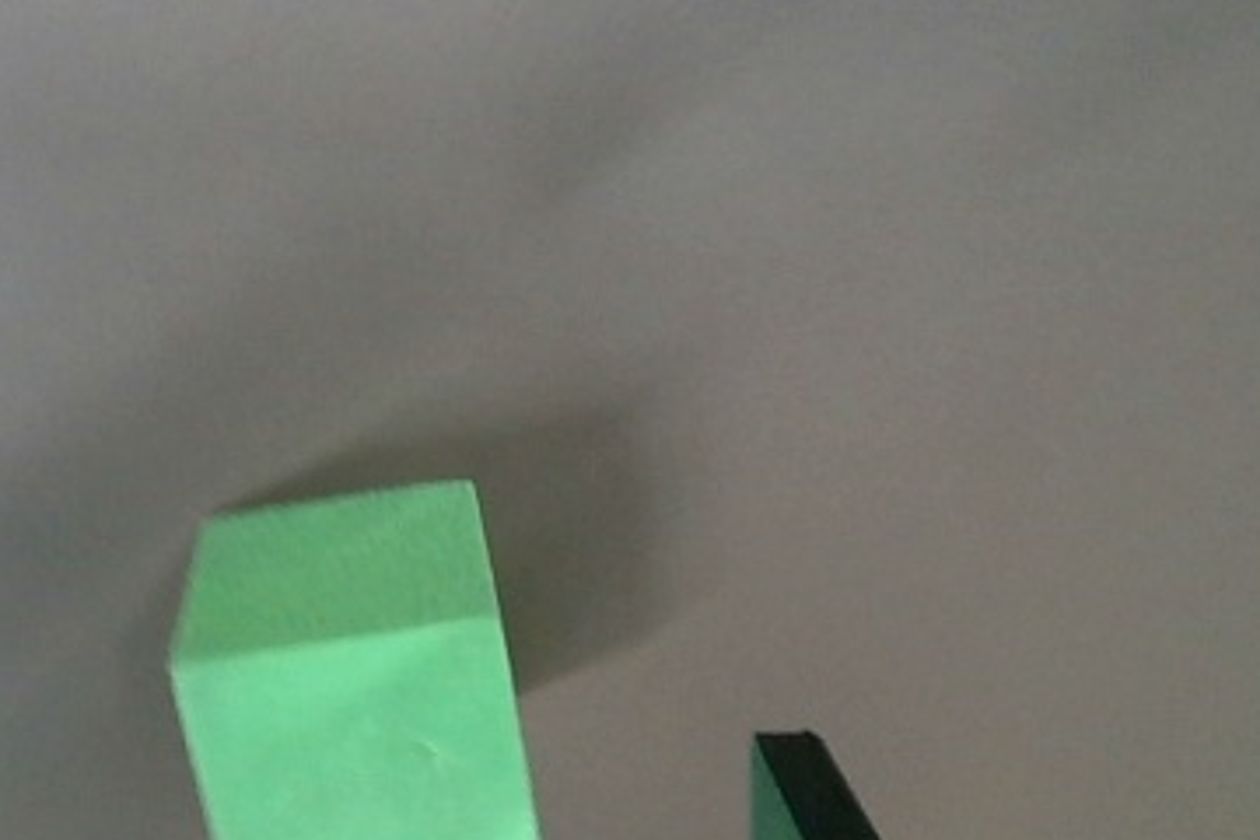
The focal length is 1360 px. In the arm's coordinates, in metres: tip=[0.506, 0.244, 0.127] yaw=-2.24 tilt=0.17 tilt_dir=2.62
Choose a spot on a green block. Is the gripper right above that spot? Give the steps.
Green block: pixel (358, 694)
Going straight down, the gripper lands at: (372, 384)
Gap right in the image ~ -0.002 m
Gap up in the image ~ -0.028 m
Image right, in the arm's axes = (cos(yaw), sin(yaw)) = (cos(-2.24), sin(-2.24)) = (-0.620, -0.784)
Image up, in the arm's axes = (-sin(yaw), cos(yaw)) = (0.784, -0.620)
Move = gap right * image right + gap up * image up = -0.002 * (-0.620, -0.784) + (-0.028) * (0.784, -0.620) = (-0.021, 0.019) m
Goal = tip + move = (0.506, 0.244) + (-0.021, 0.019) = (0.485, 0.263) m
Distance to move = sqrt((-0.021)**2 + 0.019**2) = 0.028 m
Lined up (within 0.02 m)? 0.028 >= 0.02, so no
